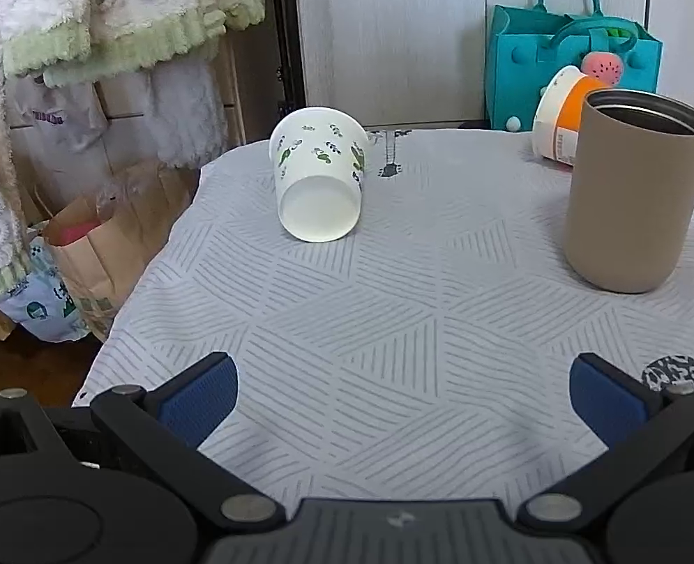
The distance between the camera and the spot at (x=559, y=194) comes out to 35.8 centimetres.
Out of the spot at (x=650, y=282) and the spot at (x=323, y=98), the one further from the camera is the spot at (x=323, y=98).
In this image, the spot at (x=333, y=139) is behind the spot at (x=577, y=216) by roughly 6.1 centimetres.
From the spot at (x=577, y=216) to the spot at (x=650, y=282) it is 5.8 centimetres.
